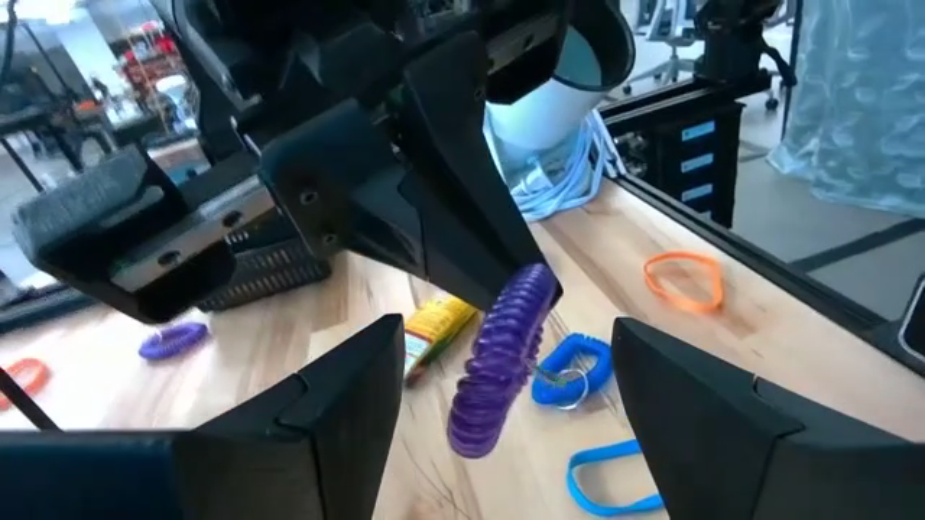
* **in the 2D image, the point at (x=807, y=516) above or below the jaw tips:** Below.
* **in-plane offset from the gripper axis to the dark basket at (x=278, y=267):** 19 centimeters to the left, 10 centimeters down.
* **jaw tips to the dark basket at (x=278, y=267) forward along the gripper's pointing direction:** 31 centimeters.
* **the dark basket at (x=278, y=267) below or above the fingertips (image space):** Above.
